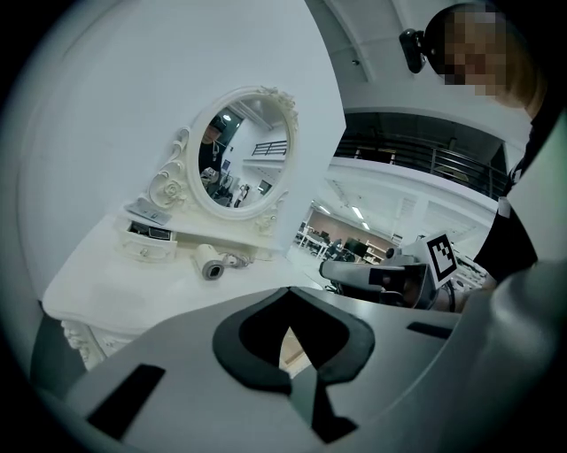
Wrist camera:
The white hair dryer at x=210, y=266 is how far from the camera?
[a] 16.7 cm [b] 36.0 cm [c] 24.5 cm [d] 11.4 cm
b

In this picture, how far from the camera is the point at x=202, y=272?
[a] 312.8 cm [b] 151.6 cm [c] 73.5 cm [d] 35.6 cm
d

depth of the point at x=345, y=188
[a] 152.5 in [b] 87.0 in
a

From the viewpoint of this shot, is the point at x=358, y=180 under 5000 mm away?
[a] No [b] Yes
b

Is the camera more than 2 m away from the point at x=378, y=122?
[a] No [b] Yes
b

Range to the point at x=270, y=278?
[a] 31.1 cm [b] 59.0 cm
b

